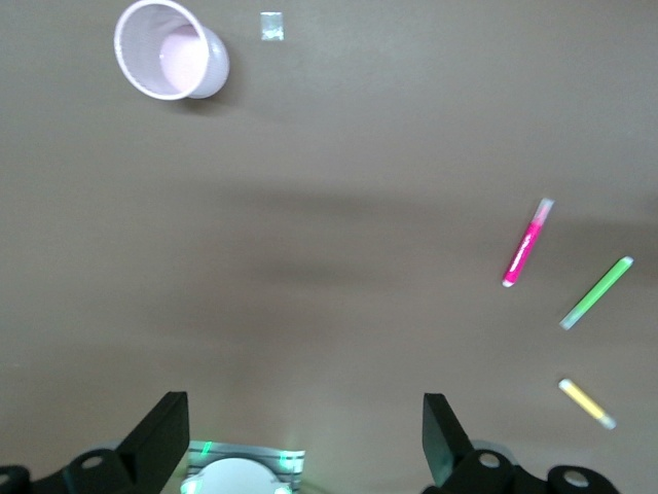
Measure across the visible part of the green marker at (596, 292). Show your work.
True size ≈ 13.5 cm
Edges: (563, 328), (629, 257)
Size in the image = √((629 − 563)² + (328 − 257)²) = 97 px
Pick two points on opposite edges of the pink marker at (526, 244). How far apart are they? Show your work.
True size ≈ 13.4 cm
Edges: (505, 286), (549, 199)
Size in the image = √((549 − 505)² + (286 − 199)²) = 97 px
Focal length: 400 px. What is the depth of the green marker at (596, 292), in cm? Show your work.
Depth = focal length × true size ÷ size in the image = 400 × 13.5 ÷ 97 = 55.7 cm
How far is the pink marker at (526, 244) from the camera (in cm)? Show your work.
Depth = focal length × true size ÷ size in the image = 400 × 13.4 ÷ 97 = 55.3 cm
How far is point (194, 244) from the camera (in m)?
0.555
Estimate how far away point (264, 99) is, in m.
0.493
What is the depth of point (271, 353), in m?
0.616
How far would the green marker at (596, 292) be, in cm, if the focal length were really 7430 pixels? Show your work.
Depth = focal length × true size ÷ size in the image = 7430 × 13.5 ÷ 97 = 1034.1 cm
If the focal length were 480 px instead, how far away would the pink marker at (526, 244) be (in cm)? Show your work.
Depth = focal length × true size ÷ size in the image = 480 × 13.4 ÷ 97 = 66.3 cm
